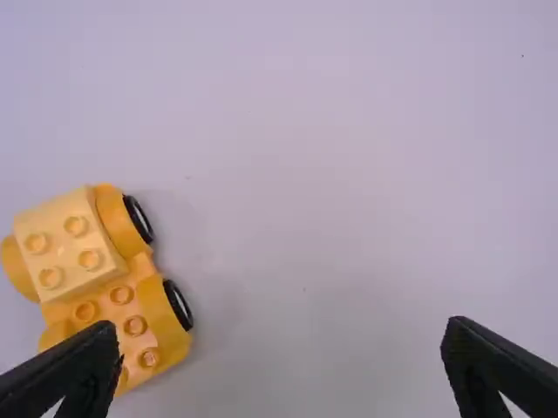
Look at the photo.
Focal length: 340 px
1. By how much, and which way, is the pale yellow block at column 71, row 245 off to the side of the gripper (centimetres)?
9.0 centimeters to the left, approximately.
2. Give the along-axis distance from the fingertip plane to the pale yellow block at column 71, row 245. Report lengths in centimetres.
5.3 centimeters along the approach axis.
